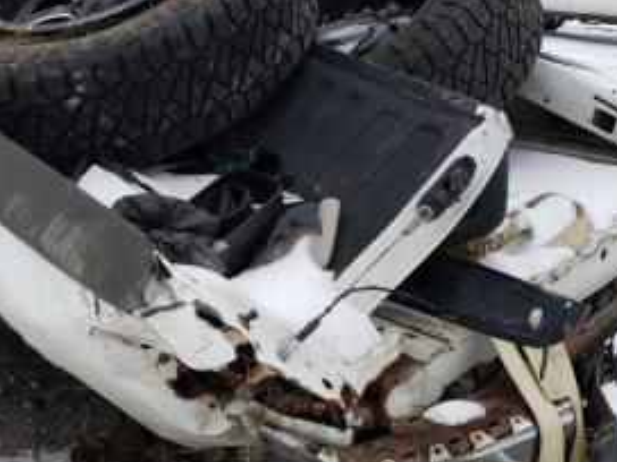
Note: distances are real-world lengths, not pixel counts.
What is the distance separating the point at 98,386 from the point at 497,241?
3.32 ft

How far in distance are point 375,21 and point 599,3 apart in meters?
10.8

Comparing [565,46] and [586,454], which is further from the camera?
[565,46]

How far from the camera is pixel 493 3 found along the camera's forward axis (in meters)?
3.17

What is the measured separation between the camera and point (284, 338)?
79.1 inches

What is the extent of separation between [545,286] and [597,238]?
0.27m

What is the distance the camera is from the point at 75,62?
2.67m

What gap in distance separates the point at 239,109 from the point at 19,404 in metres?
1.47

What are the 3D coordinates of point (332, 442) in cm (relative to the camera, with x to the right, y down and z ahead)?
(4, 41, 213)

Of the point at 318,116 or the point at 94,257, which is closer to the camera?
the point at 94,257

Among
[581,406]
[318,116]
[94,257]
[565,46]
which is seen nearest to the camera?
[94,257]

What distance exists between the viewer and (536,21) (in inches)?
131

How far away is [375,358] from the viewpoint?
2.25 metres

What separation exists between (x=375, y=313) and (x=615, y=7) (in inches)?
476

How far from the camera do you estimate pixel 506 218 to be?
2.79 metres

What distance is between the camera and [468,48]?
312cm

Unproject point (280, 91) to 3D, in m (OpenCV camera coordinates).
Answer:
(-0.08, -0.38, 2.99)

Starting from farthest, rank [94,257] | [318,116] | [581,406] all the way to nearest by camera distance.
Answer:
1. [318,116]
2. [581,406]
3. [94,257]

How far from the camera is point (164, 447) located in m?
2.94

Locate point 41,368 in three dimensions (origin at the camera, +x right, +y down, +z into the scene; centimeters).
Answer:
(-96, 50, 390)

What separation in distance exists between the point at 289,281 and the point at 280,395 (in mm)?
297

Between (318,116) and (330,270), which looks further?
(318,116)

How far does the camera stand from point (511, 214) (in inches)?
112
